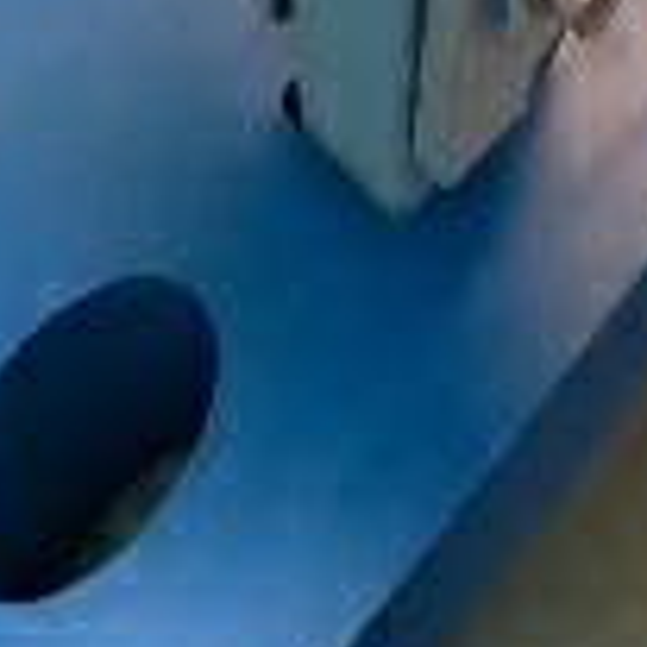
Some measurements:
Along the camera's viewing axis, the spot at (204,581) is 0.135 m out.
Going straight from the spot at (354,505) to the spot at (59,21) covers 0.089 m.
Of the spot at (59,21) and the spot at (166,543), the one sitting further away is the spot at (59,21).
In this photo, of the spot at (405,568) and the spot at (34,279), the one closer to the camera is the spot at (405,568).
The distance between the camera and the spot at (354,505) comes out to 0.137 m.
